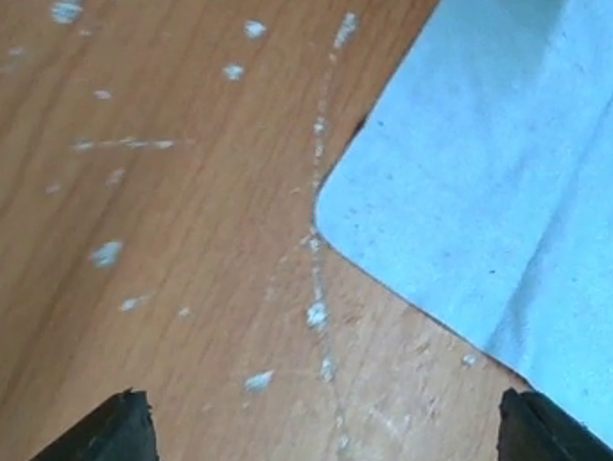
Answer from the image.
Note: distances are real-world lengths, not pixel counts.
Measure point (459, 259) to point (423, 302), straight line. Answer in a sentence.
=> In the real scene, point (459, 259) and point (423, 302) are separated by 1.6 cm, point to point.
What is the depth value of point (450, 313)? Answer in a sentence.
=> The range from the camera to point (450, 313) is 18.6 cm.
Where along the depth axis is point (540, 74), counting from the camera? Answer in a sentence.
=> The z-distance from the camera to point (540, 74) is 19.9 cm.
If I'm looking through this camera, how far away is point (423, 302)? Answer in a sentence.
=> The range from the camera to point (423, 302) is 18.4 cm.
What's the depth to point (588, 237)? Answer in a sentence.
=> Relative to the camera, point (588, 237) sits at a depth of 20.3 cm.
